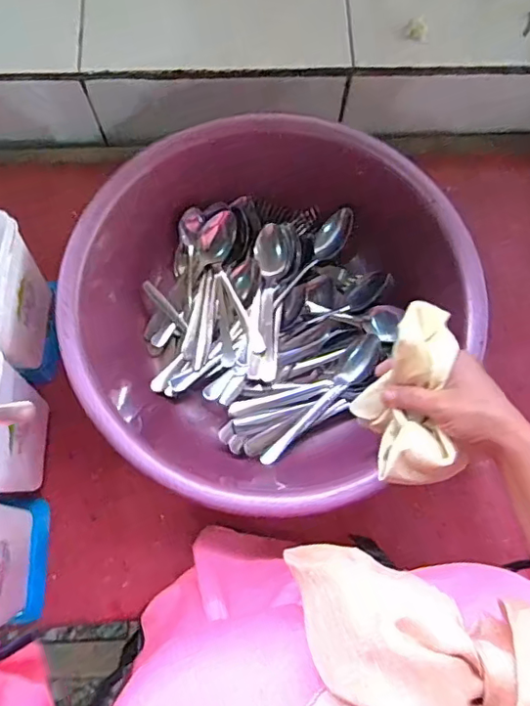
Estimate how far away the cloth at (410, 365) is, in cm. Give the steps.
Opposite edges: (414, 300), (427, 484)
Actual span across the line of sight ≈ 15.2 cm
Apparent span = √((427 − 414)² + (484 − 300)²) = 184 px
Focal length ≈ 560 px
Depth = focal length × actual span ÷ apparent span = 560 × 15.2 ÷ 184 = 46.3 cm
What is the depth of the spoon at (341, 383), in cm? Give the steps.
Opposite edges: (376, 336), (270, 465)
Actual span across the line of sight ≈ 17.5 cm
Apparent span = √((376 − 270)² + (465 − 336)²) = 167 px
Depth = focal length × actual span ÷ apparent span = 560 × 17.5 ÷ 167 = 58.7 cm
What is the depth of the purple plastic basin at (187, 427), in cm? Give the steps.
Opposite edges: (55, 312), (488, 309)
Actual span across the line of sight ≈ 45.1 cm
Apparent span = √((488 − 55)² + (312 − 309)²) = 433 px
Depth = focal length × actual span ÷ apparent span = 560 × 45.1 ÷ 433 = 58.3 cm
